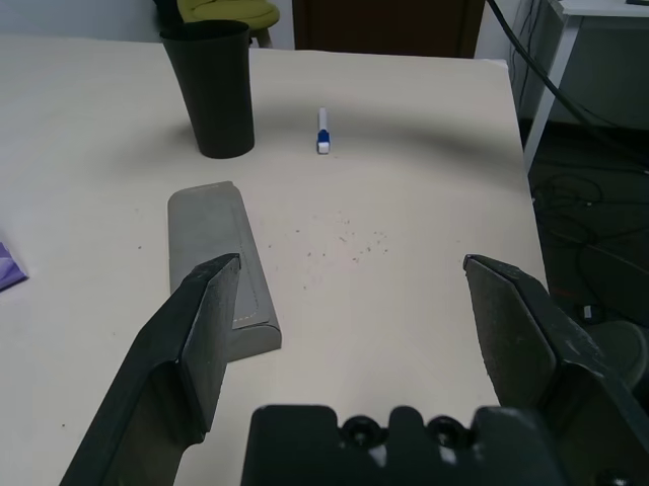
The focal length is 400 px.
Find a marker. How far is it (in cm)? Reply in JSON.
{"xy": [322, 136], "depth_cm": 42.2}
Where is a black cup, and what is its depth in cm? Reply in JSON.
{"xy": [206, 51], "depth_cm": 33.3}
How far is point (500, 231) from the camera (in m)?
0.307
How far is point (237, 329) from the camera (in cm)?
21.3
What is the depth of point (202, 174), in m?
0.389
